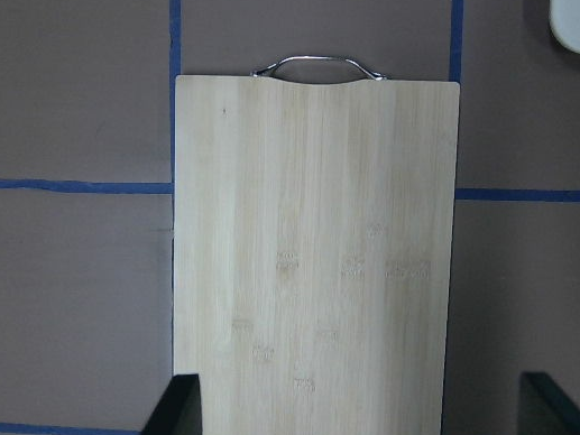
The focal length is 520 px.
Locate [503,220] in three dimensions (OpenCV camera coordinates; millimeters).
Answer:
(185, 3, 442)

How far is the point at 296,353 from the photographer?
1.538 feet

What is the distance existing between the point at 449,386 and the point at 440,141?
22.1 cm

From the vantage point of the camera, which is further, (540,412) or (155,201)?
(155,201)

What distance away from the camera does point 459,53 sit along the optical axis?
42.7cm

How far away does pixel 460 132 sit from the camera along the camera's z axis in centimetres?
43.7

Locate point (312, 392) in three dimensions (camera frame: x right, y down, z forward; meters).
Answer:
(0.020, 0.158, 0.472)

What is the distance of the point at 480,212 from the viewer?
0.444 meters

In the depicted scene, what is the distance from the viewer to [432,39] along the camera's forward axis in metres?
0.428

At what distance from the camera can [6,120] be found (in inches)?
18.92

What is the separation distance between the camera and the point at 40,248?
0.494 metres

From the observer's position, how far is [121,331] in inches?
19.54

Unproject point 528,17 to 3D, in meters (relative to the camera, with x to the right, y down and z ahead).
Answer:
(0.199, -0.167, 0.417)

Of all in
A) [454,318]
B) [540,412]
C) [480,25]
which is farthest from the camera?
[454,318]

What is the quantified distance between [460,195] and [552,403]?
33.6 cm

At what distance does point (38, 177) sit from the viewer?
1.590 ft

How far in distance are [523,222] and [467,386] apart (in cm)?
15.6

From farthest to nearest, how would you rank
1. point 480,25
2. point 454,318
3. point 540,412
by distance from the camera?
point 454,318, point 480,25, point 540,412

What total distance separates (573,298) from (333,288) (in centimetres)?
21.0

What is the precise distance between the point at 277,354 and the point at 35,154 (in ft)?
0.936

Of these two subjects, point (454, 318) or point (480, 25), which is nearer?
point (480, 25)

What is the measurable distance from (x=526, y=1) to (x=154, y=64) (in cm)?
32.2
